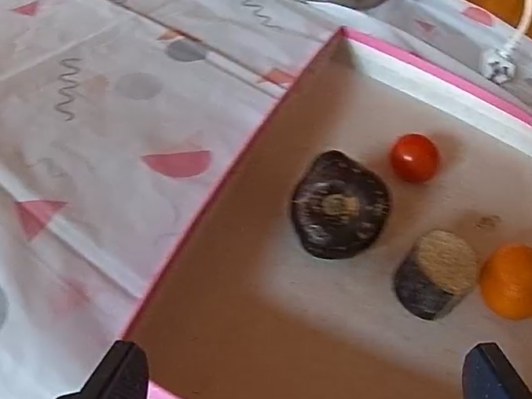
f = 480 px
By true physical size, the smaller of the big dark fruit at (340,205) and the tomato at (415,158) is the tomato.
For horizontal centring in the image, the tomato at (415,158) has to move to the left.
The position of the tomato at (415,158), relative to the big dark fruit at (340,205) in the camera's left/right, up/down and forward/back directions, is 47 mm to the right, 28 mm up and 52 mm forward.
